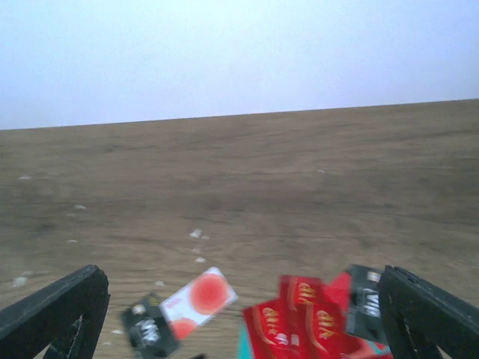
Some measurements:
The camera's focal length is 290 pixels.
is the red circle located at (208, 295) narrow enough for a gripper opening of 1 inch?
No

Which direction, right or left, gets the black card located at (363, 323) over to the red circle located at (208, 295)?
left

